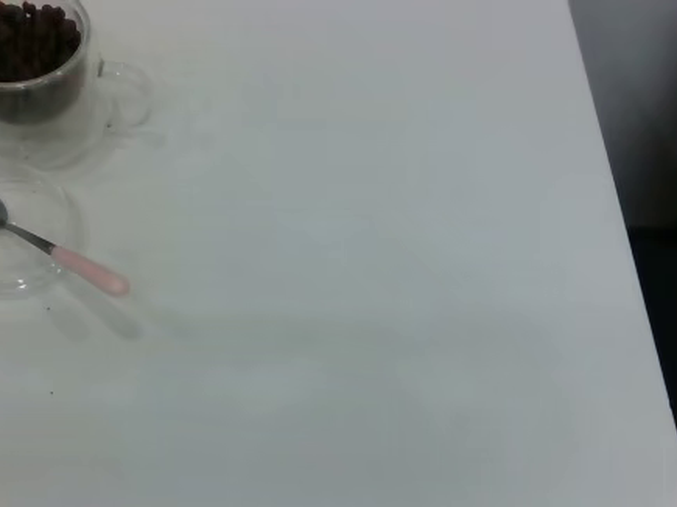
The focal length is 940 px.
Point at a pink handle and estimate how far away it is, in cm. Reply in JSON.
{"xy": [95, 272], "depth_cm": 53.8}
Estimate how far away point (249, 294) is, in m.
0.545
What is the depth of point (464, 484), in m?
0.494
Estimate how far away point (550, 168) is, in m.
0.597
